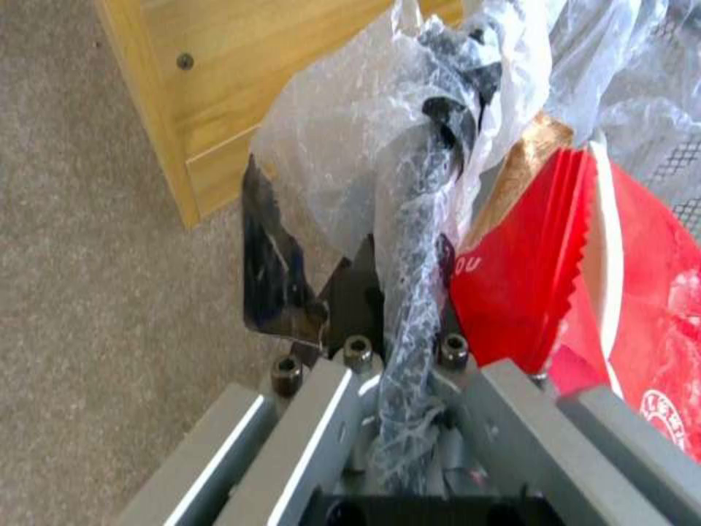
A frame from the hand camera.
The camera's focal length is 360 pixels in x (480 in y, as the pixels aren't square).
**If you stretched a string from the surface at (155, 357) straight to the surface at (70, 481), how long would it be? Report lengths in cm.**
Approximately 9.4 cm.

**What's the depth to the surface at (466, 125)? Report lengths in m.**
Approximately 0.112 m.

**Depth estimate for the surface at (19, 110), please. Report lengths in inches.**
Approximately 13.6 in.

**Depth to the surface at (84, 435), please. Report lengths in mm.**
Approximately 298 mm.

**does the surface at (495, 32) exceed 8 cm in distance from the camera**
Yes.

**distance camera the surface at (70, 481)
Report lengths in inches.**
Approximately 11.4 in.

